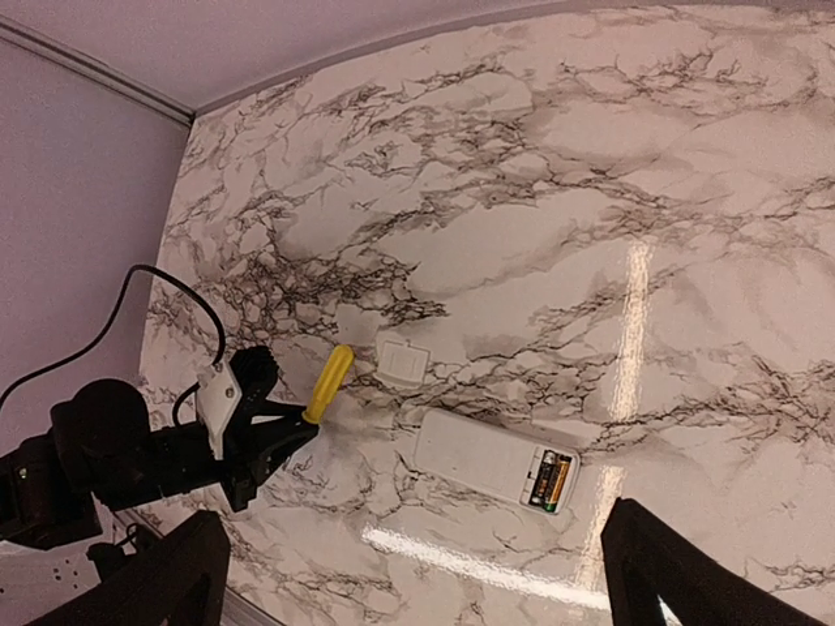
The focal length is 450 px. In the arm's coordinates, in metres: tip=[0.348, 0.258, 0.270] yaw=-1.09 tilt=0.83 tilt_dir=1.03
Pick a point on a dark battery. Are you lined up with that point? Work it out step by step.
Dark battery: pixel (549, 459)
Going straight down, the gripper lands at: (582, 439)
Offset right in the picture ≈ -0.023 m
Offset up in the picture ≈ -0.013 m
Picture right, in the arm's axes = (cos(yaw), sin(yaw)) = (cos(-1.09), sin(-1.09)) = (0.462, -0.887)
Picture up, in the arm's axes = (-sin(yaw), cos(yaw)) = (0.887, 0.462)
Move = offset right · picture right + offset up · picture up = -0.023 · (0.462, -0.887) + (-0.013) · (0.887, 0.462) = (-0.022, 0.014) m
Goal = tip + move = (0.348, 0.258) + (-0.022, 0.014) = (0.326, 0.272) m
Distance to move = √((-0.022)² + 0.014²) = 0.026 m
Lined up (within 0.02 m)? 0.026 ≥ 0.02, so no
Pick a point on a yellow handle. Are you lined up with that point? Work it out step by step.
Yellow handle: pixel (341, 359)
Going straight down, the gripper lands at: (582, 439)
Offset right in the picture ≈ -0.196 m
Offset up in the picture ≈ 0.073 m
Picture right, in the arm's axes = (cos(yaw), sin(yaw)) = (cos(-1.09), sin(-1.09)) = (0.462, -0.887)
Picture up, in the arm's axes = (-sin(yaw), cos(yaw)) = (0.887, 0.462)
Move = offset right · picture right + offset up · picture up = -0.196 · (0.462, -0.887) + 0.073 · (0.887, 0.462) = (-0.026, 0.208) m
Goal = tip + move = (0.348, 0.258) + (-0.026, 0.208) = (0.322, 0.466) m
Distance to move = √((-0.026)² + 0.208²) = 0.210 m
Lined up (within 0.02 m)? 0.210 ≥ 0.02, so no
